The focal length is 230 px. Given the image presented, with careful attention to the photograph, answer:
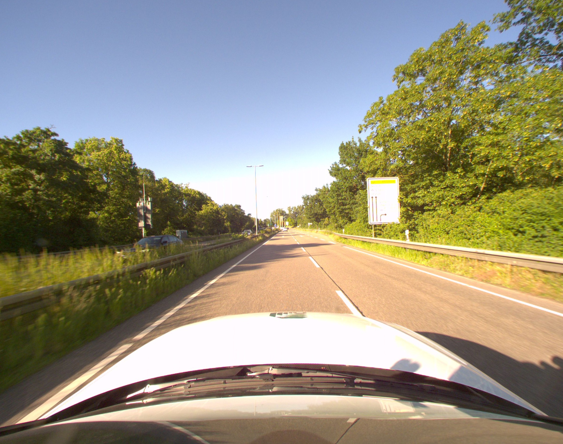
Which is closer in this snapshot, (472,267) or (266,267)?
(472,267)

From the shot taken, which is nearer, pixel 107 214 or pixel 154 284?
pixel 154 284

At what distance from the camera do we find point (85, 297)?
391 centimetres

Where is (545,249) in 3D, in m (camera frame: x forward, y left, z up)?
(6.22, -7.47, -0.77)

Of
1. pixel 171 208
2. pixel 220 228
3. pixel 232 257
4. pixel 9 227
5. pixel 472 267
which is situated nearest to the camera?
pixel 472 267

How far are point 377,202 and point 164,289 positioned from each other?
14.2 meters

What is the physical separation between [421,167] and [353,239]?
715cm

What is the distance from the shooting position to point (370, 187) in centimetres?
1563

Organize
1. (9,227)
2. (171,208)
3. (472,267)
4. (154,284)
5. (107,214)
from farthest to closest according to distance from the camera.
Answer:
(171,208) → (107,214) → (9,227) → (472,267) → (154,284)

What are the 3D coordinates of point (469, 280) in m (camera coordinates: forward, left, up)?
(5.85, -4.97, -1.53)

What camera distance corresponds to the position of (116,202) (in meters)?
28.6

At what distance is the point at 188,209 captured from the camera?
223 ft

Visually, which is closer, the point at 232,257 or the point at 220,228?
the point at 232,257

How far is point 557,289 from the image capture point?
4436 millimetres

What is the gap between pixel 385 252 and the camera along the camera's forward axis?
37.4 feet

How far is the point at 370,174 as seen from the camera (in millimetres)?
19441

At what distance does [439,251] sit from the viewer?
26.1 feet

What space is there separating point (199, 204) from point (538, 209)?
71049 millimetres

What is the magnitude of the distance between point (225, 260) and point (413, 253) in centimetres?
841

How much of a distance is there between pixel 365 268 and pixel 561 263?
4404 mm

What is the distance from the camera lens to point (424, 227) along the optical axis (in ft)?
48.6

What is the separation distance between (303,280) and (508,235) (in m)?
7.94

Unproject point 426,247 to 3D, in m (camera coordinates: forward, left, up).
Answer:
(8.72, -5.68, -1.00)
